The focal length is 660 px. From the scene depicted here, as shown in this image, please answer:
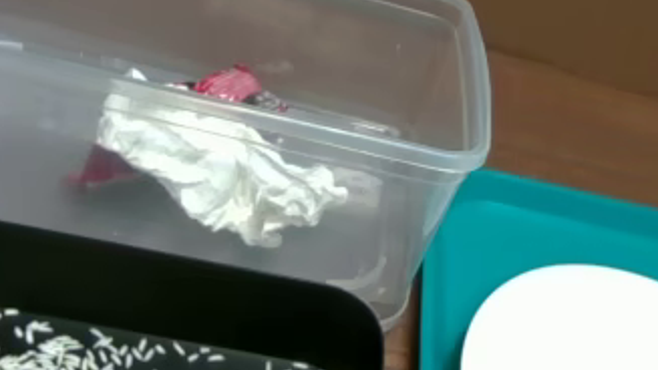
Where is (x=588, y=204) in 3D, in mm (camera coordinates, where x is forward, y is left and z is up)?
(405, -167, -12)

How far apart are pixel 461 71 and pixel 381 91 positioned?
108 millimetres

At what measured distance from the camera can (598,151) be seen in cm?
49.3

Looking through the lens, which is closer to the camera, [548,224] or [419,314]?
[419,314]

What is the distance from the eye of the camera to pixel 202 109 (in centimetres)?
24.5

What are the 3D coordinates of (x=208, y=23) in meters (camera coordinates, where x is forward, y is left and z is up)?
(0.415, 0.073, 0.100)

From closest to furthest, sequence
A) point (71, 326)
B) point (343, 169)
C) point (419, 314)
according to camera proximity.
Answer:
point (343, 169)
point (71, 326)
point (419, 314)

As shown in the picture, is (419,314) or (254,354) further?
(419,314)

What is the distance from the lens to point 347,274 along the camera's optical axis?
11.82 inches

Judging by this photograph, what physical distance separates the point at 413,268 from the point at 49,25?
0.290 metres

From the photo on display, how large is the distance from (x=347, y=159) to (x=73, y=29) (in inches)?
10.29

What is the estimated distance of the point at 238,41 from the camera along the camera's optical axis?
0.419 m

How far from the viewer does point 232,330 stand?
279 millimetres

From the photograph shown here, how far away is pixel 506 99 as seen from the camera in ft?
1.732

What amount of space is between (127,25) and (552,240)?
29.6 centimetres

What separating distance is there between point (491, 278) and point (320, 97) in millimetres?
165

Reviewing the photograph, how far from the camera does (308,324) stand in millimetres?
273

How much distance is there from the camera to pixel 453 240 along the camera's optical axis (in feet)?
1.217

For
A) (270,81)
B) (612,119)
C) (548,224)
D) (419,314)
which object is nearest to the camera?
(419,314)

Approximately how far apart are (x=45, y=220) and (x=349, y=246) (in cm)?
13.7

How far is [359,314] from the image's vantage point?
26.3 centimetres

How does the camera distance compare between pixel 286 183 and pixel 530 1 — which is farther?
pixel 530 1

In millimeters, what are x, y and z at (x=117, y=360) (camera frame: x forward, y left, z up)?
(270, 84, -71)
